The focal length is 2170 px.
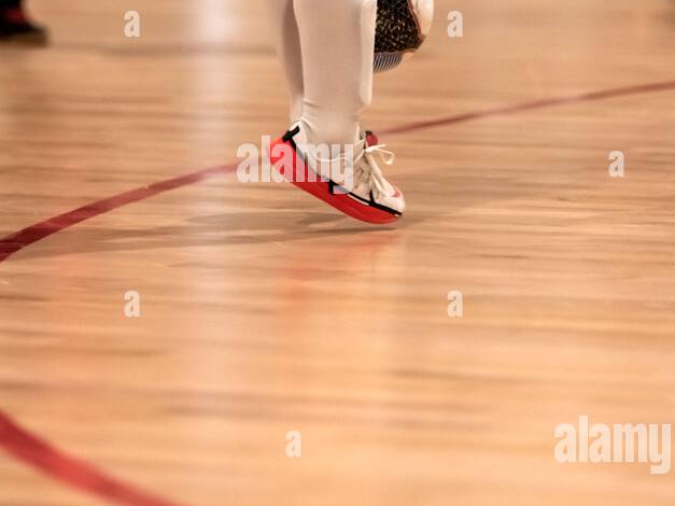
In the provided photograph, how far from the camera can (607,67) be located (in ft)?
17.8

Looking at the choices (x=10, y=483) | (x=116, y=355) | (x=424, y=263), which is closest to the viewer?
(x=10, y=483)

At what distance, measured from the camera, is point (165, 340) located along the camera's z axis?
289 cm

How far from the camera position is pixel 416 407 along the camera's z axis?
2.59m

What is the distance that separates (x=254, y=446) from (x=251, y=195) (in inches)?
58.2

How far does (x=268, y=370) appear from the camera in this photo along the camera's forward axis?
2748 mm

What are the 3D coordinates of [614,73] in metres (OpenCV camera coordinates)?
(0.68, -0.44, 5.32)

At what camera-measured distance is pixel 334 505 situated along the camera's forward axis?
2249mm

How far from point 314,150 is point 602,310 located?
673 millimetres

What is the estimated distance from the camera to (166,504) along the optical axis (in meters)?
2.25

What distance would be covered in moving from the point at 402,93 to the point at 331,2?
65.3 inches

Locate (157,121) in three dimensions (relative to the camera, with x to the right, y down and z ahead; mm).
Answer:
(-386, -283, 4661)

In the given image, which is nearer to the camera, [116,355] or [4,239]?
[116,355]

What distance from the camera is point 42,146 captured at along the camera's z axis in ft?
14.2

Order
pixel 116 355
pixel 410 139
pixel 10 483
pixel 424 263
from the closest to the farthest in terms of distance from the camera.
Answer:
pixel 10 483
pixel 116 355
pixel 424 263
pixel 410 139

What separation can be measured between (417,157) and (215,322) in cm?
136

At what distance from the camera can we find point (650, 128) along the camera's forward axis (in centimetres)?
455

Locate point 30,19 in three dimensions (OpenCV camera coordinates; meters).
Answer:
(-0.87, -0.66, 6.16)

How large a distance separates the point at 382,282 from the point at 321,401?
63 centimetres

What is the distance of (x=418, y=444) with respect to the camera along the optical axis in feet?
8.08

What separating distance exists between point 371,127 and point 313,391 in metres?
2.02

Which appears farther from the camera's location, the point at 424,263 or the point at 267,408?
the point at 424,263

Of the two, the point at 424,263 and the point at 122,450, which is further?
the point at 424,263
